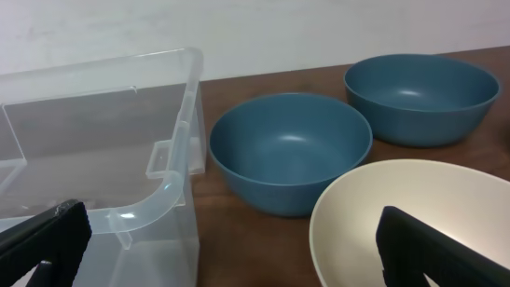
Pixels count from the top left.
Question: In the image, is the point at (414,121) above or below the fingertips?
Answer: Above

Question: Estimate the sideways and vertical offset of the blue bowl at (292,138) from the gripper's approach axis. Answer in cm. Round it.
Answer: Right: 8 cm; down: 12 cm

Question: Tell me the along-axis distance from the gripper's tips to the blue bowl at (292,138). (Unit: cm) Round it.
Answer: 28 cm

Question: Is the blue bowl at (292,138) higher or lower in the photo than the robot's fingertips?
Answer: Higher

